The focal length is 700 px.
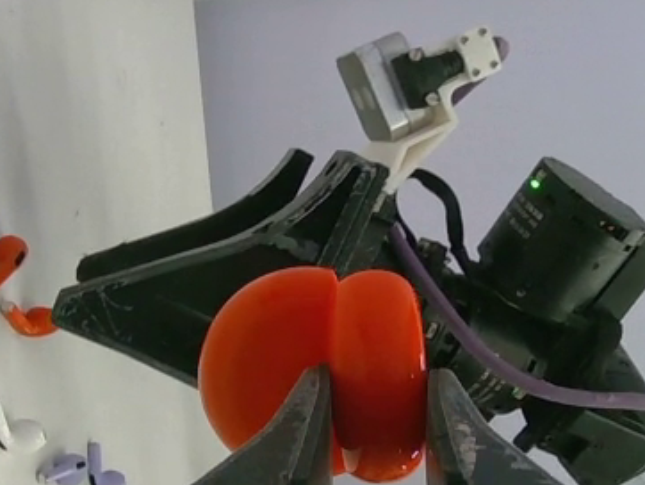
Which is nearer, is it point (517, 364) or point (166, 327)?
point (166, 327)

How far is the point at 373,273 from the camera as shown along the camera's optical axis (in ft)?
0.489

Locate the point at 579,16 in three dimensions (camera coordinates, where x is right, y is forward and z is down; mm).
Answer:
(319, 851, -279)

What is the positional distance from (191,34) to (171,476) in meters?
0.472

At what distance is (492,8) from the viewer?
0.855m

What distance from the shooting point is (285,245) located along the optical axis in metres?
0.253

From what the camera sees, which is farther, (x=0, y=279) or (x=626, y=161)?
(x=626, y=161)

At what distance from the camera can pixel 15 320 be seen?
31.3cm

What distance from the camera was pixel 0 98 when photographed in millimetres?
334

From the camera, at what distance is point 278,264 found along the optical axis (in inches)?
10.09

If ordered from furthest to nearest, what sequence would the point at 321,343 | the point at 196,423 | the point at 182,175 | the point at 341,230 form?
1. the point at 182,175
2. the point at 196,423
3. the point at 341,230
4. the point at 321,343

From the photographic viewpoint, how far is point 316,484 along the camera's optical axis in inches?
4.37

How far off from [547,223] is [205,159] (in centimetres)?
54.8

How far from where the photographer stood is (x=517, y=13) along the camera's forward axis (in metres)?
0.853

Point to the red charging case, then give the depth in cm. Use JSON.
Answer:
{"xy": [269, 348], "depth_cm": 15.1}

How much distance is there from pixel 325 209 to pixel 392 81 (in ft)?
0.240

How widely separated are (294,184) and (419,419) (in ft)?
0.727

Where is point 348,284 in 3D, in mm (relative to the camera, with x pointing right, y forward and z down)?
(6, 147, 9)
